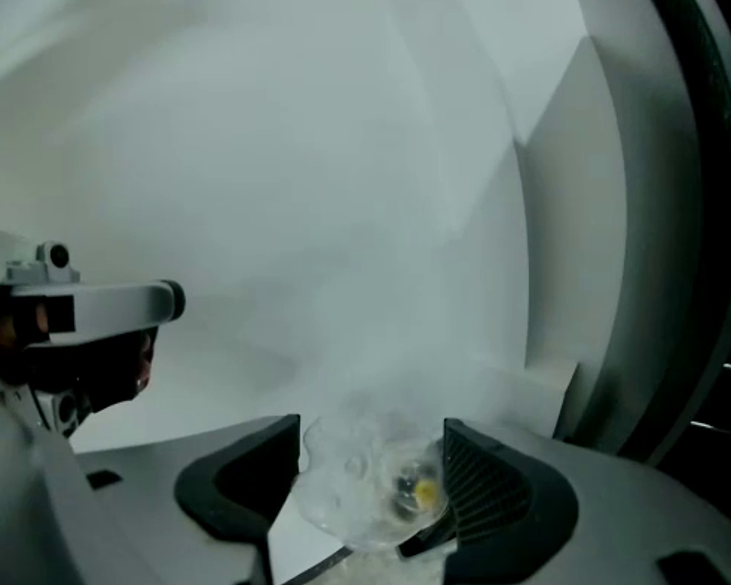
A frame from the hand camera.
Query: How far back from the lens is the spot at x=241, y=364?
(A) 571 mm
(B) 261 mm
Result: B
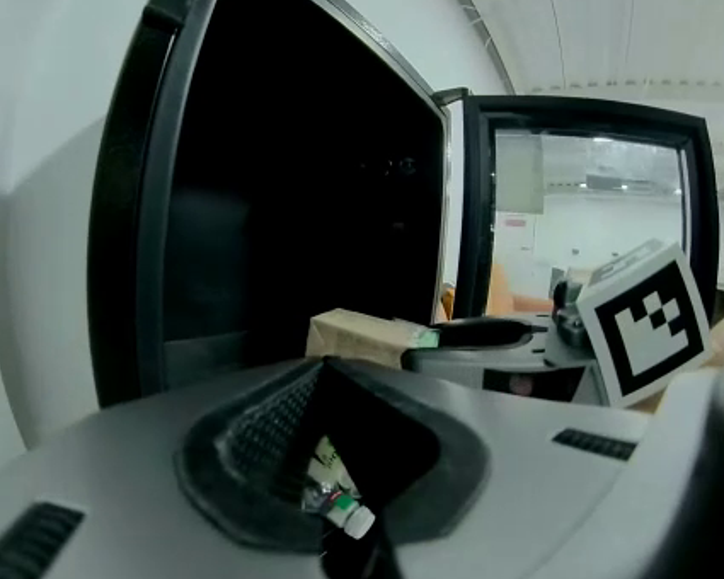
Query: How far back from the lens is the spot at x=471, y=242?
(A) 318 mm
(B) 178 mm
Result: A
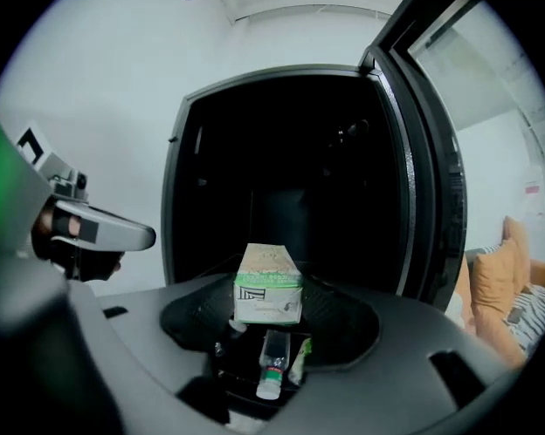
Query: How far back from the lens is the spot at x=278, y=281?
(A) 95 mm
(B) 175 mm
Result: A
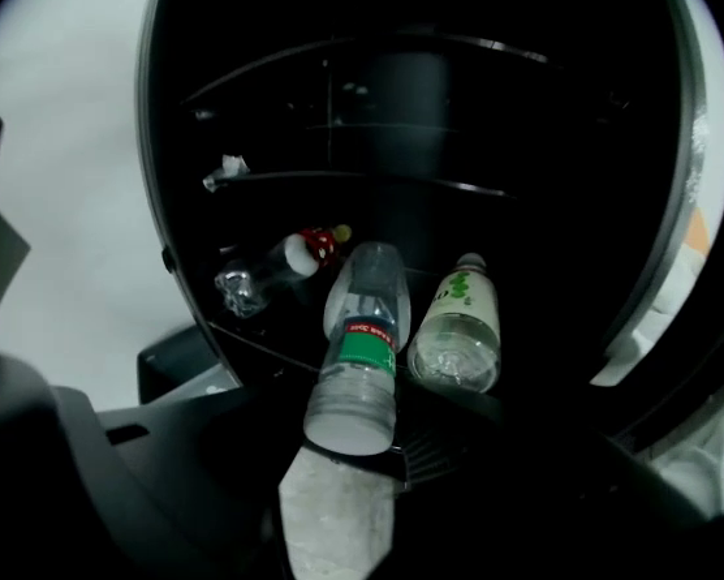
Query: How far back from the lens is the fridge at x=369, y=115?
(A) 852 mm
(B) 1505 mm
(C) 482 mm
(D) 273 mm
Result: D
